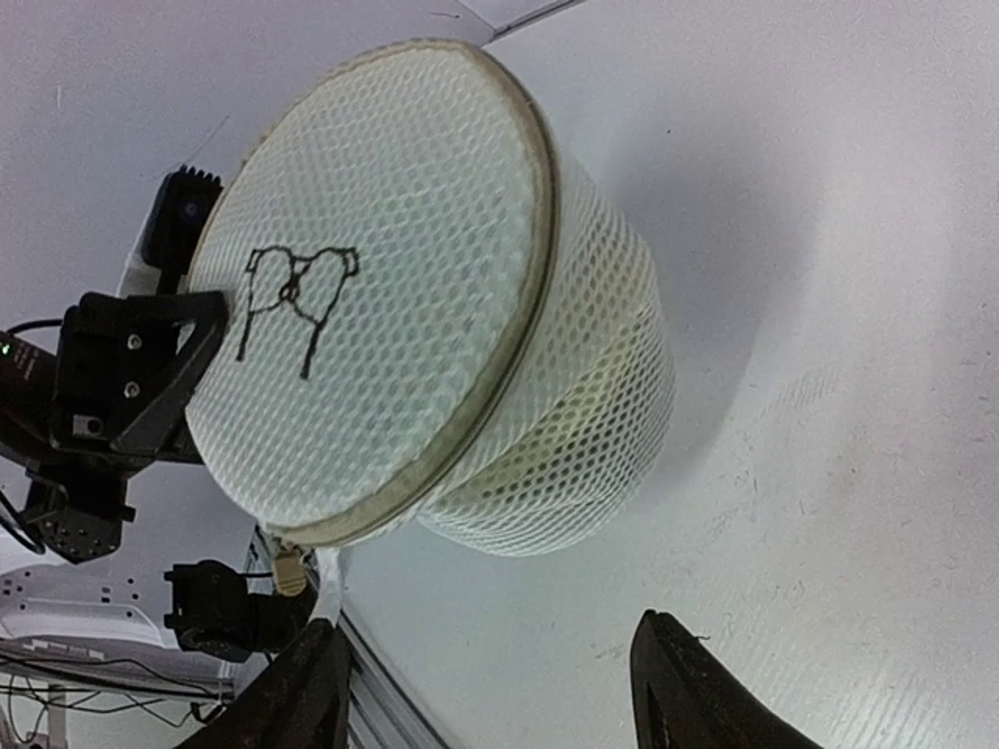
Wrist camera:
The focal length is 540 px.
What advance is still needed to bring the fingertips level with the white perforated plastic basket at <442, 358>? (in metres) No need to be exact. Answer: That'd be 0.04 m.
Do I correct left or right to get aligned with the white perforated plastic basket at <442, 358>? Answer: Left!
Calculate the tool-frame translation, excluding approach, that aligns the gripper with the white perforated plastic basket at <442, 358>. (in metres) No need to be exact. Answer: Go 0.01 m to the left and 0.04 m up.
